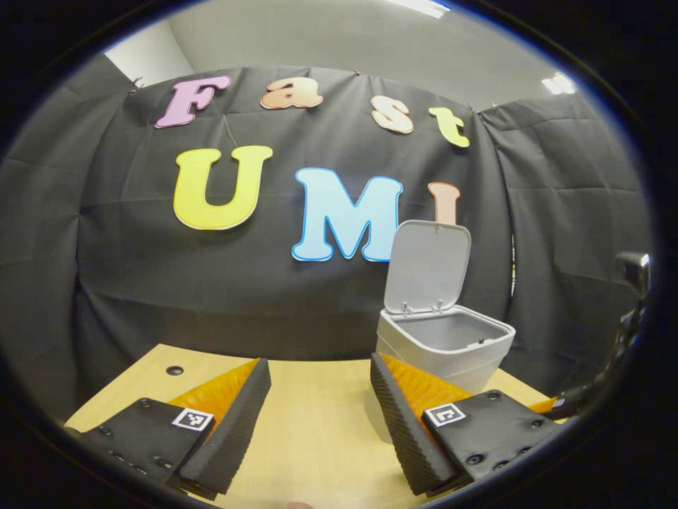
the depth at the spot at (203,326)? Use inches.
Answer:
24.8 in
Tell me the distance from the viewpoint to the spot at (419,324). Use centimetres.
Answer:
45.6 cm
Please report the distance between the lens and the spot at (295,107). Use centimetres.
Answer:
72.3 cm
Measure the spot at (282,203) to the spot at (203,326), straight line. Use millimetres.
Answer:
549 mm
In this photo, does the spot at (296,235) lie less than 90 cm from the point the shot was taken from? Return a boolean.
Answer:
True
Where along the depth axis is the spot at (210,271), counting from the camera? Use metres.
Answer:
0.640 m
